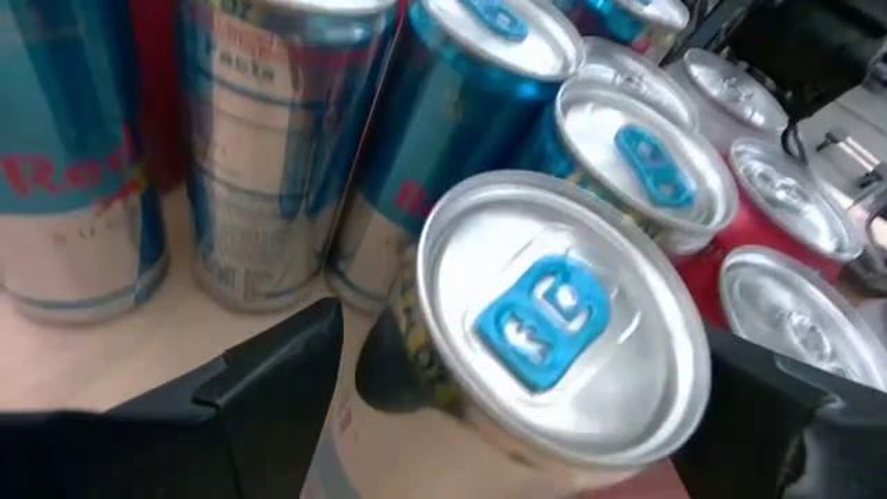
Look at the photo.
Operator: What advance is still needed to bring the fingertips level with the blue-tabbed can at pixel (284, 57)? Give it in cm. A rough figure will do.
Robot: 1 centimetre
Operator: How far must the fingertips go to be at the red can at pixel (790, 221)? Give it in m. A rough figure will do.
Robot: 0.11 metres
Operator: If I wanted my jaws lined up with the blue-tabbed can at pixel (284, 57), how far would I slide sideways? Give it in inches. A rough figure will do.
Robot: left 2 inches
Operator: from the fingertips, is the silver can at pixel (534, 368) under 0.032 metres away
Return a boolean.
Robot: false
